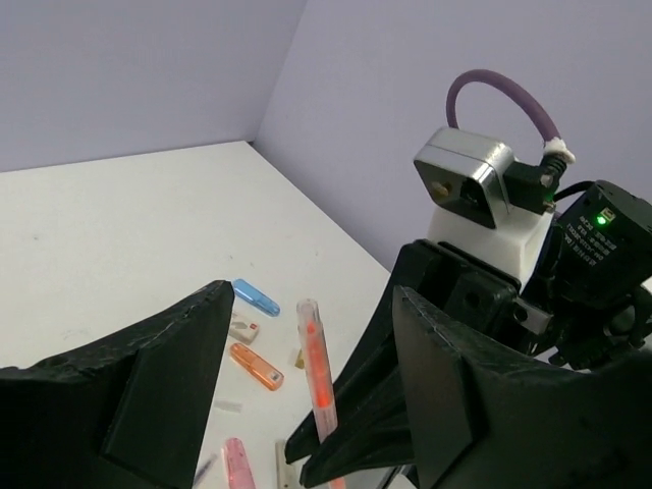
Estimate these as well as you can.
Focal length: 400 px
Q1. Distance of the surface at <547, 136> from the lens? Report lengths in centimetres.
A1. 18.3

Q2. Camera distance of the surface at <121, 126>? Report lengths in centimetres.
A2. 71.5

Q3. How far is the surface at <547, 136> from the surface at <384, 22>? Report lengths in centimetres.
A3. 66.6

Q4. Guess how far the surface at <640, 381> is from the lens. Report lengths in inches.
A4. 1.4

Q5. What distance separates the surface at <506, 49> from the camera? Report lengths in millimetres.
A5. 639

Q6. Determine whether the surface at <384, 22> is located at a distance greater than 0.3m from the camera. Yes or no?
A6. Yes.

